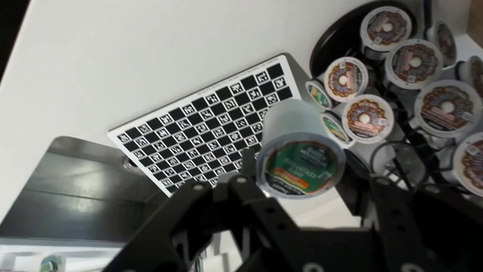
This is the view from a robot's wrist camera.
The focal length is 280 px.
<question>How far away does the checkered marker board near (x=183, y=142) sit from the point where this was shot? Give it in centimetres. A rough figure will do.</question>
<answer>roughly 45cm</answer>
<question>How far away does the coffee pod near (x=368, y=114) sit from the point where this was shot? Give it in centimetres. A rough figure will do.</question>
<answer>roughly 28cm</answer>
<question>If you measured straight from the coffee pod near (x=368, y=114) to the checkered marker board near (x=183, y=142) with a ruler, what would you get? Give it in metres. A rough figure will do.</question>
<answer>roughly 0.28m</answer>
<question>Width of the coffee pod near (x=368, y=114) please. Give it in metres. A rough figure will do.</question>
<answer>roughly 0.05m</answer>
